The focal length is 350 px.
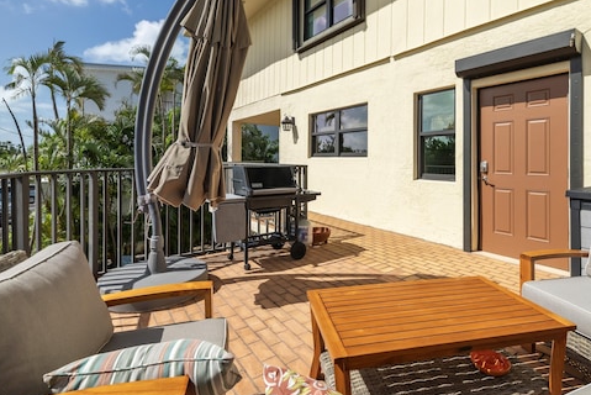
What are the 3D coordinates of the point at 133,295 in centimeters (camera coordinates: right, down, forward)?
(-83, 50, 194)

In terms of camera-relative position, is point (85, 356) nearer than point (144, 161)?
Yes

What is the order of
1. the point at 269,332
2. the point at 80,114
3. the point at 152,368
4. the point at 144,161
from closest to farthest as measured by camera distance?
the point at 152,368 < the point at 269,332 < the point at 144,161 < the point at 80,114

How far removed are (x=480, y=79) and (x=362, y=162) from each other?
8.52 feet

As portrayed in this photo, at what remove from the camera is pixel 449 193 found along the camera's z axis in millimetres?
4710

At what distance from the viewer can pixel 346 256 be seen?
441 centimetres

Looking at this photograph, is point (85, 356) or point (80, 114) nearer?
point (85, 356)

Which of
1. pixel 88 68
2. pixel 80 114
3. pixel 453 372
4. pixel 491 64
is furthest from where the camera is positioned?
pixel 88 68

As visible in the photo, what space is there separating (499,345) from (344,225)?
4.98 metres

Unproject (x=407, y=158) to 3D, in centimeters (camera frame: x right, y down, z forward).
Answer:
(180, -62, 532)

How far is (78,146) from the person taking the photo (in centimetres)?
1117

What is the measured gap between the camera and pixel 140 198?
3292mm

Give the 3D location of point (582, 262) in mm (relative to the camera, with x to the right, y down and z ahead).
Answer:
(2369, 530, 2702)

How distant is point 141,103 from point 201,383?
276 centimetres

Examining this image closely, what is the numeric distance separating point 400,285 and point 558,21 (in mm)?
3533

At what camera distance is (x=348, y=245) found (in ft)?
16.3

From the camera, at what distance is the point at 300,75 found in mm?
7850

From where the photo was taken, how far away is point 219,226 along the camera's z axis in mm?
3779

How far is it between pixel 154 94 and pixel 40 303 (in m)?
2.36

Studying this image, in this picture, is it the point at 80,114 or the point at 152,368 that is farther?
the point at 80,114

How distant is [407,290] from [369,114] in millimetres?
4527

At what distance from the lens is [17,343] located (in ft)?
3.94

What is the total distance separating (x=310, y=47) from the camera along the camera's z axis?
7.43m
